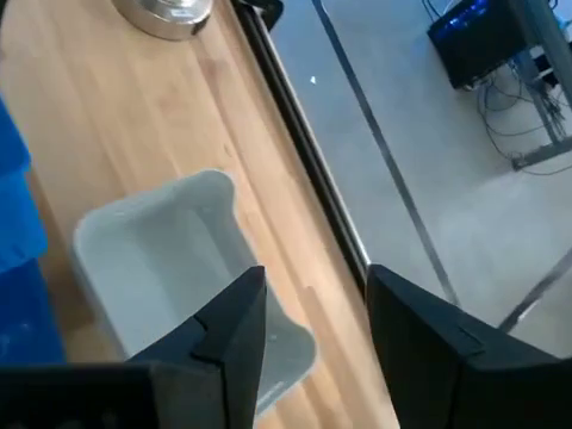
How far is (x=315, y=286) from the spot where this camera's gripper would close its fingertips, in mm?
416

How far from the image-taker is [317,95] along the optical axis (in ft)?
6.962

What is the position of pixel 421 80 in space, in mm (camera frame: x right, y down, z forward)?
(972, -963, 2781)

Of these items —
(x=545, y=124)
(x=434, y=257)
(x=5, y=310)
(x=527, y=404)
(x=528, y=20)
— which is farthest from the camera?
(x=545, y=124)

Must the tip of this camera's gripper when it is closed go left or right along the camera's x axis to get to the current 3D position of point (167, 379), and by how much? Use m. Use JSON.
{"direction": "left", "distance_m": 0.020}

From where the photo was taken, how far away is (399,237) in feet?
6.972

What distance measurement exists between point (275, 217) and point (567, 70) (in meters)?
3.471

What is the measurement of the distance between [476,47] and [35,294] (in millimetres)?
3299

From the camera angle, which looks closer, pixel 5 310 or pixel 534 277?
pixel 5 310

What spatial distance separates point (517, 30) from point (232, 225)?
10.166ft

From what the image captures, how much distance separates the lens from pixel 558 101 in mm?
3211

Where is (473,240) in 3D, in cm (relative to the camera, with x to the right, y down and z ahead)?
(121.4, 16.6, 250.2)

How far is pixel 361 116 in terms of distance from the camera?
2278 mm

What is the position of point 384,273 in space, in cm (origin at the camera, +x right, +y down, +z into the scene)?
(2.5, 1.5, 9.9)

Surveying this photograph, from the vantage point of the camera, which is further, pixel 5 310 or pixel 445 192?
pixel 445 192

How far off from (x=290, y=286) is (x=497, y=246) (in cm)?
257.9

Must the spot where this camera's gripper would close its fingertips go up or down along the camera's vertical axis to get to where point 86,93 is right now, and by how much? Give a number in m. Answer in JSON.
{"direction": "up", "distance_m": 0.156}

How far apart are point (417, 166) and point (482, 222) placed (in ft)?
2.113

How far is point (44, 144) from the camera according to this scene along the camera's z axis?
392 mm

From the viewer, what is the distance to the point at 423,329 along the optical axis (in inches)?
2.84

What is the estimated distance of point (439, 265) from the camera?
2229mm

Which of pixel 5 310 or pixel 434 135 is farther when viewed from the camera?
pixel 434 135

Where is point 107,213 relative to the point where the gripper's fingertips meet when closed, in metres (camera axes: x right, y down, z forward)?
(-0.145, -0.019, 0.182)

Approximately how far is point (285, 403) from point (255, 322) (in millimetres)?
412

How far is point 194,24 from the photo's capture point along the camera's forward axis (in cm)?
50.6

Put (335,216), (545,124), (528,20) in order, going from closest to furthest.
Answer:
(335,216)
(528,20)
(545,124)

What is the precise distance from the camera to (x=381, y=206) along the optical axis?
211.8 centimetres
